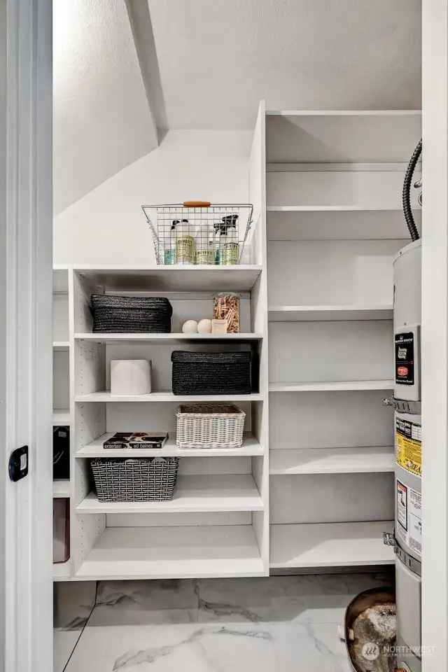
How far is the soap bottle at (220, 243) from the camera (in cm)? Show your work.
Opposite edges: (220, 222), (220, 264)
Real size ≈ 17.3 cm
Size in the image = 264 − 222 = 42 px
Focal length ≈ 460 px
Depth = focal length × real size ÷ size in the image = 460 × 17.3 ÷ 42 = 189.5 cm
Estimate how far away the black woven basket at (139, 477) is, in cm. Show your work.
Opposite edges: (93, 480), (176, 480)
Real size ≈ 31.9 cm
Size in the image = 176 − 93 = 83 px
Depth = focal length × real size ÷ size in the image = 460 × 31.9 ÷ 83 = 176.8 cm
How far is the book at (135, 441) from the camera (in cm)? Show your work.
Opposite edges: (104, 440), (167, 440)
Real size ≈ 24.1 cm
Size in the image = 167 − 104 = 63 px
Depth = focal length × real size ÷ size in the image = 460 × 24.1 ÷ 63 = 176.0 cm
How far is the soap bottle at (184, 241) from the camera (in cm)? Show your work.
Opposite edges: (184, 219), (184, 264)
Real size ≈ 17.8 cm
Size in the image = 264 − 219 = 45 px
Depth = focal length × real size ÷ size in the image = 460 × 17.8 ÷ 45 = 182.0 cm
